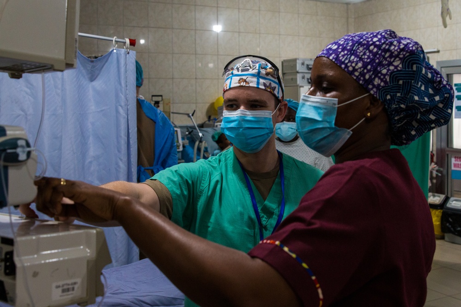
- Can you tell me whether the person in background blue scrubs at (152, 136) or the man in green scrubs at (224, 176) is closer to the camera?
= man in green scrubs
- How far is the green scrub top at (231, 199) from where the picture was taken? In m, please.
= 2.08
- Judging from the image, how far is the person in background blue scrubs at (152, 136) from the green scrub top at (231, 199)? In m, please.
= 1.92
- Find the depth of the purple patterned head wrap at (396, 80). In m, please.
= 1.59
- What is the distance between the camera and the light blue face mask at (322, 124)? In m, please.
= 1.72
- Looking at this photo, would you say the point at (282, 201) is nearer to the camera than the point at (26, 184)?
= No.
